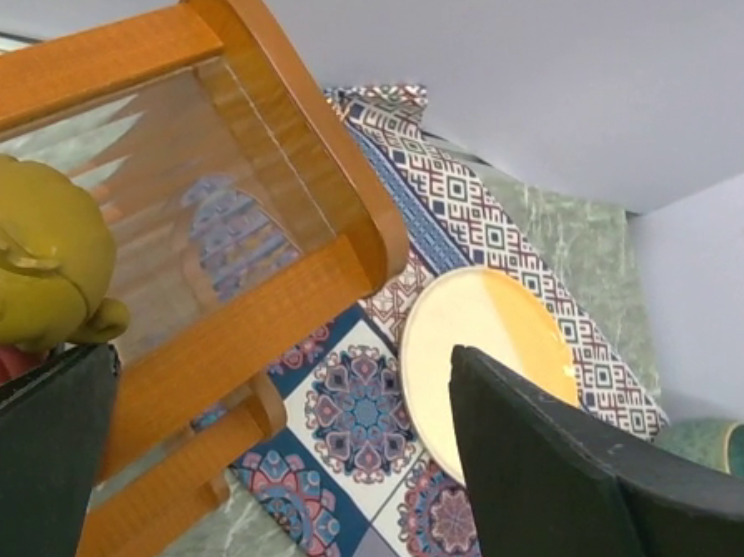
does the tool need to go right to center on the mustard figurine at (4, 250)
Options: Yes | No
No
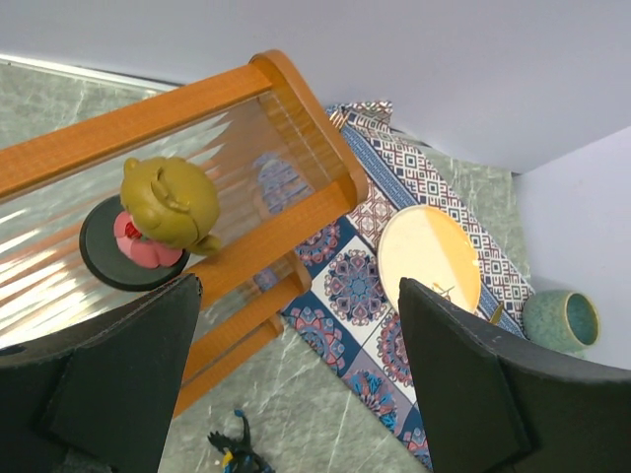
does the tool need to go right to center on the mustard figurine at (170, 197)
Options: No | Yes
No
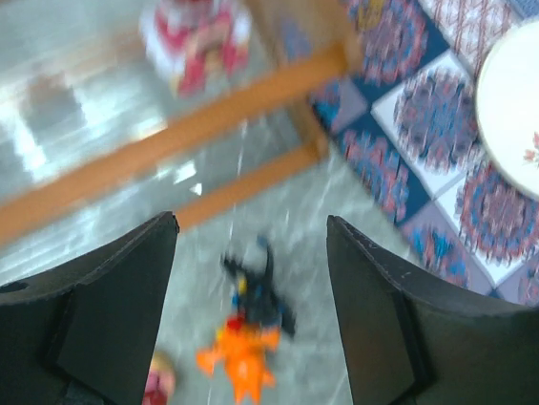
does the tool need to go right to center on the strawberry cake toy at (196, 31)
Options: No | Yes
No
